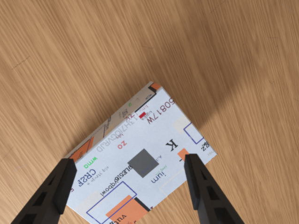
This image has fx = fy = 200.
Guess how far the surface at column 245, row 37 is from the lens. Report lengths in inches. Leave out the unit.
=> 6.7
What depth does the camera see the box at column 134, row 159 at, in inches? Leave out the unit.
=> 5.2
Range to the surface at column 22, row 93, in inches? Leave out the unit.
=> 5.8
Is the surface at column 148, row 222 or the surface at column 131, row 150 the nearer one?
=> surface at column 131, row 150
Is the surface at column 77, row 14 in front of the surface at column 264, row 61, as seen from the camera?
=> yes
